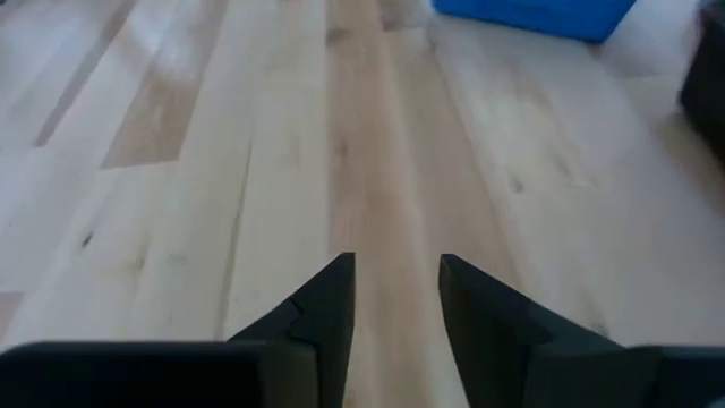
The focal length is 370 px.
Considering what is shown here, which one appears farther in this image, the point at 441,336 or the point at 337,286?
the point at 441,336

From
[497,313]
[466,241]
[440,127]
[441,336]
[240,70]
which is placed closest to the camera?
[497,313]

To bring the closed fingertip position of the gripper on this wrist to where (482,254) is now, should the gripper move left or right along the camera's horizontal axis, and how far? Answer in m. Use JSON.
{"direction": "right", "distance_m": 0.041}

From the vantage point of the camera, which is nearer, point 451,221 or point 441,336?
point 441,336

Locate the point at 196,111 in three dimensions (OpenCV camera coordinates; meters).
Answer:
(-0.107, -0.061, 0.236)

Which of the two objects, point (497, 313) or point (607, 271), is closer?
point (497, 313)

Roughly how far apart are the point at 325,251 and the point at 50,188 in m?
0.166

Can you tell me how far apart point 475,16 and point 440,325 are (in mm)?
234

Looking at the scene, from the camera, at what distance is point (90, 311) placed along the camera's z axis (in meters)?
0.158

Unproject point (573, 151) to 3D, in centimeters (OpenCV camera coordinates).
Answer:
(11.0, -2.9, 19.1)

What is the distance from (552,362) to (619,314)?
114mm

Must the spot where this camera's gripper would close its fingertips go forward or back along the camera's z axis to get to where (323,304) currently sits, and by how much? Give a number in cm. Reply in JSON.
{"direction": "back", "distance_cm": 3.7}

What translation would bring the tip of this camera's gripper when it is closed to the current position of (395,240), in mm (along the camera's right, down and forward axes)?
(4, -3, 58)

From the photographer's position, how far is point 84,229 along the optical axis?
185 mm

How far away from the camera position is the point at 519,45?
0.826ft

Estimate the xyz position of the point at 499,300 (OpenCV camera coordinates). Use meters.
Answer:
(0.028, 0.019, 0.074)

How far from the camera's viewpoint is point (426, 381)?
0.131 meters

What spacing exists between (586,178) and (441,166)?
0.231ft

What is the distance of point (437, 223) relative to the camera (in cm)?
17.1

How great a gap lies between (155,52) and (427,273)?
0.895 ft

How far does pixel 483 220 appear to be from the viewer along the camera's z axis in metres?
0.170

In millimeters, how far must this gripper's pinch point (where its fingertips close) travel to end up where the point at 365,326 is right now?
47

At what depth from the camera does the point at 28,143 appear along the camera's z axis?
230 mm

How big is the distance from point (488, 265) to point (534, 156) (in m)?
0.071

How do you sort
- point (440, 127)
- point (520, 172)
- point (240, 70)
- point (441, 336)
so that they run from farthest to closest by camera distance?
point (240, 70) → point (440, 127) → point (520, 172) → point (441, 336)

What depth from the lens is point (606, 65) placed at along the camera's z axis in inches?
9.13

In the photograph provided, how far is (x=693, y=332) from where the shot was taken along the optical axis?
134 millimetres
